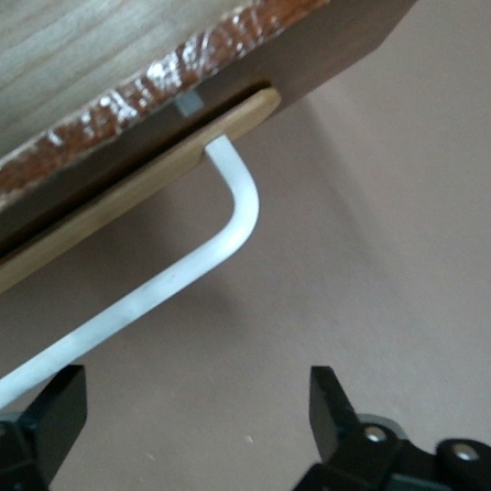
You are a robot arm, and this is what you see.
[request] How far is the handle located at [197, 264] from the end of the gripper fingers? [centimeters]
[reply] About 7.0 cm
